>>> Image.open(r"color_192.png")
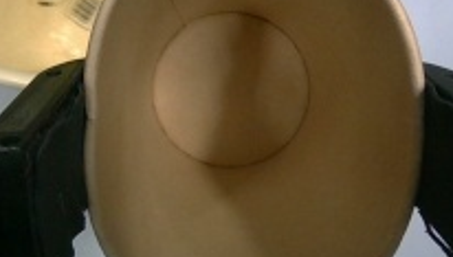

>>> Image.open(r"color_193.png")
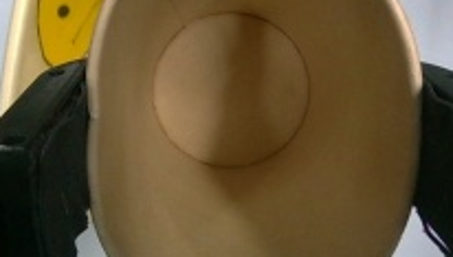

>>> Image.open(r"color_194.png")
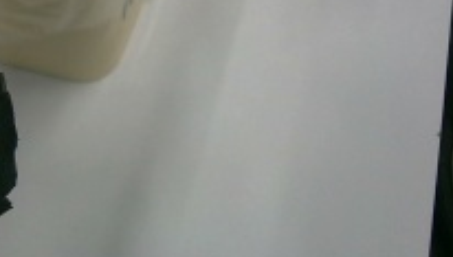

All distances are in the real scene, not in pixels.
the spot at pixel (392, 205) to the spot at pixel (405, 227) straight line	1.5 cm
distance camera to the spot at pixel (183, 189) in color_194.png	30.2 cm
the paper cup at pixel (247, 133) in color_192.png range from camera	16.3 cm
